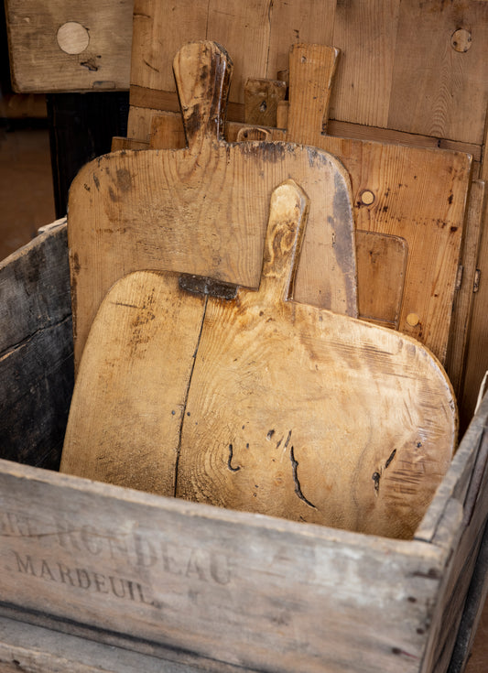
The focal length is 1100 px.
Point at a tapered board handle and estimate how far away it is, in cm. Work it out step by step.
Pixel: (283, 241)
Edge pixels: (274, 302), (292, 180)
Size in pixels = √((292 - 274)² + (302 - 180)²) = 123 px
Real size ≈ 13.5 cm
Distance = focal length × real size / size in pixels = 1100 × 13.5 / 123 = 120.7 cm
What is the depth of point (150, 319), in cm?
128.4
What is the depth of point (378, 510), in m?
1.163
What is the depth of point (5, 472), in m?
1.009
